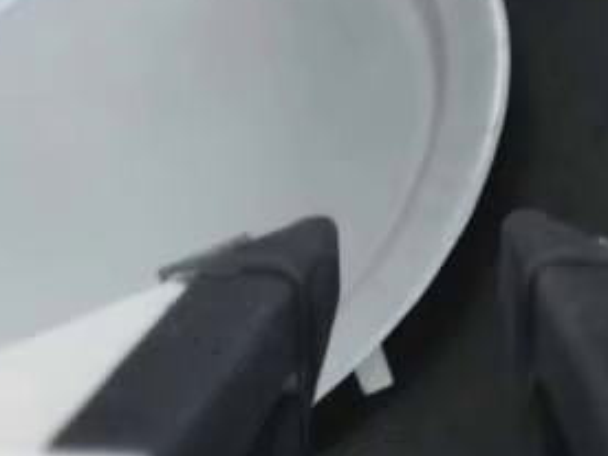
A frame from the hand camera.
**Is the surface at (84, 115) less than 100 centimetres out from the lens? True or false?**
true

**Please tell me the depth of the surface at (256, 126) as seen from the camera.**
~44.3 centimetres

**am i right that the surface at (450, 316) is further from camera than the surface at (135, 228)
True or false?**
false

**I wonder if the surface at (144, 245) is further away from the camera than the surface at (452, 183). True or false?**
true

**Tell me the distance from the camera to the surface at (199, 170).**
~44.2 centimetres

